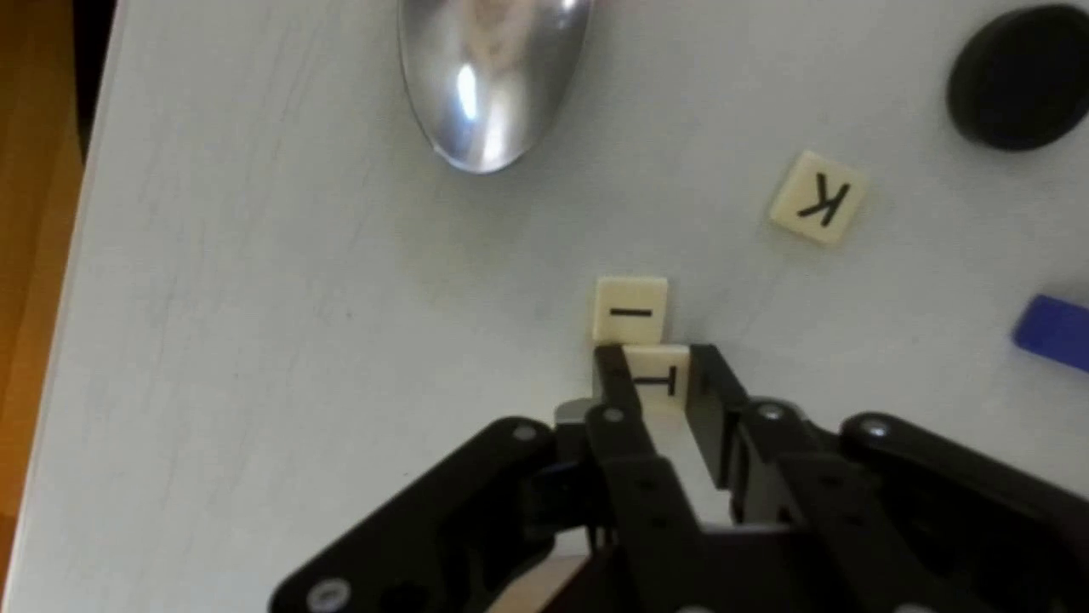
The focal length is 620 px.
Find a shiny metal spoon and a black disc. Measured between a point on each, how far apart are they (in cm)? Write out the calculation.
Shiny metal spoon: at (489, 49), depth ≈ 12.3 cm
Black disc: at (1018, 82), depth ≈ 14.1 cm
Gap in the image plane ≈ 11.8 cm
Depth gap = 14.1 - 12.3 = 1.8 cm
Straight-line distance = sqrt(gap in the image plane^2 + depth gap^2) = sqrt(11.8^2 + 1.8^2) = 11.9 cm
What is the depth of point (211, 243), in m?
0.163
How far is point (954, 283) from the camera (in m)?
0.165
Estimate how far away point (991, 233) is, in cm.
16.0
